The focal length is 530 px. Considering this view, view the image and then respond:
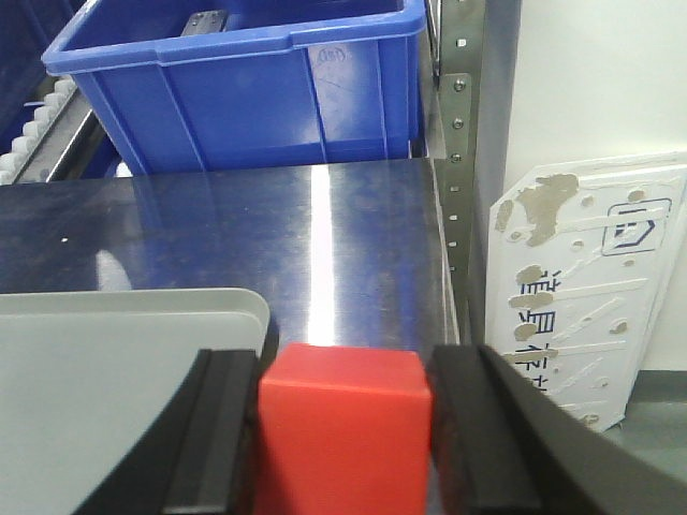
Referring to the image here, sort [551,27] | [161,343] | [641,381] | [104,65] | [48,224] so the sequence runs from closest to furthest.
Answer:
[161,343] < [104,65] < [48,224] < [551,27] < [641,381]

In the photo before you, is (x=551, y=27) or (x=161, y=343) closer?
(x=161, y=343)

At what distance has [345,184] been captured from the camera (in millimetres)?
513

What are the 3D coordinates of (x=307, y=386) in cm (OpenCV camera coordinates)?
(-0.7, 2.7, 10.0)

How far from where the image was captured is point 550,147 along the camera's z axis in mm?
751

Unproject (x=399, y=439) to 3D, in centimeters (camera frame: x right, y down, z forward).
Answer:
(1.1, 3.8, 10.2)

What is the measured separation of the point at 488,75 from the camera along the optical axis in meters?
0.75

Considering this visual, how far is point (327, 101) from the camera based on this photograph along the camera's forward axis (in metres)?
0.51

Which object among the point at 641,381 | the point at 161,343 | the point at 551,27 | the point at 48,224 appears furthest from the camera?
the point at 641,381

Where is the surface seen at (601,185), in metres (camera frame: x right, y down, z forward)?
(0.379, -0.082, 0.789)

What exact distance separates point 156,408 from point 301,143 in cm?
29.6

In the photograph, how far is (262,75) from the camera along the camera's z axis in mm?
485

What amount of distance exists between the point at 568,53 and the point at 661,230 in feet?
1.17

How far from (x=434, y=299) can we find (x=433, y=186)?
14.6cm

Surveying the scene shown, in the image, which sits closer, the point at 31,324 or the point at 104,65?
the point at 31,324

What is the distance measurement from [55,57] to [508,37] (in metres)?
0.51

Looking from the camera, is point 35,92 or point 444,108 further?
point 35,92

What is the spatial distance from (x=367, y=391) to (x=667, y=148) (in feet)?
2.67

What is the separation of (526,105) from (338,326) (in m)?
0.48

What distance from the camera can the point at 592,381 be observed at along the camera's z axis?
1.05m

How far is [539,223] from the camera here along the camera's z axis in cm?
82.7

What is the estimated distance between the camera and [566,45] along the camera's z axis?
2.154ft

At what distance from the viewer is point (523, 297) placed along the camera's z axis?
3.003ft
